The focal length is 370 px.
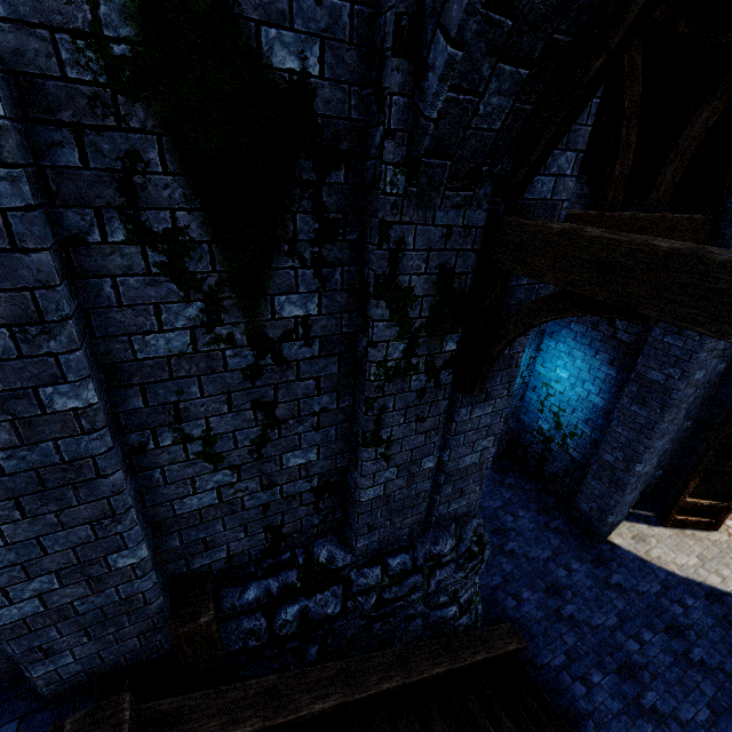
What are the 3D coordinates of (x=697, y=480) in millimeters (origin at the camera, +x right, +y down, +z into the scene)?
(7478, 2596, 8266)

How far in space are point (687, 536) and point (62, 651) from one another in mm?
11897

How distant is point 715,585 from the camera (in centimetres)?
776

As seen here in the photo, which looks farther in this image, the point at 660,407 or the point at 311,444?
the point at 660,407

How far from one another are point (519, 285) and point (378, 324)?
1.52 meters

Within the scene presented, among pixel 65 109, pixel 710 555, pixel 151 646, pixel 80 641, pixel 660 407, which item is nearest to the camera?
pixel 65 109

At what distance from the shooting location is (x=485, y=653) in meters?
5.35

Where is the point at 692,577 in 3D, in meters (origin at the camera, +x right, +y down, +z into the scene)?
(7.04, 4.55, 7.89)

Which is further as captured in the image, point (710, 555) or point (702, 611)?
point (710, 555)

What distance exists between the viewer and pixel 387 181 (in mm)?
2463

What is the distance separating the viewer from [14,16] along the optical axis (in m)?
1.65

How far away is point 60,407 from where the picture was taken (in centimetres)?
217

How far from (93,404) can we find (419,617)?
15.8 feet

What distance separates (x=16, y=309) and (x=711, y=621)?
11.3 meters

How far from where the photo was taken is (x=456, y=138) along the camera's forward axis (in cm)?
241

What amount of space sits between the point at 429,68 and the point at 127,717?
15.3ft

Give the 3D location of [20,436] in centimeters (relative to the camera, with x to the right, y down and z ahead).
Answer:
(-203, 41, 215)

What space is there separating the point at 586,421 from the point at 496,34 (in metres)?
8.47

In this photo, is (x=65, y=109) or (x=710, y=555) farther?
(x=710, y=555)

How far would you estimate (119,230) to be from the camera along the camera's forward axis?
2.16 m

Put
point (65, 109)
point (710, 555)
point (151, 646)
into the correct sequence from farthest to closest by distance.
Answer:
point (710, 555), point (151, 646), point (65, 109)

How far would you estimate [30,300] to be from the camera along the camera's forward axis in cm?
189

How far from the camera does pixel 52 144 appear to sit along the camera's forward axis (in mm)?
1877
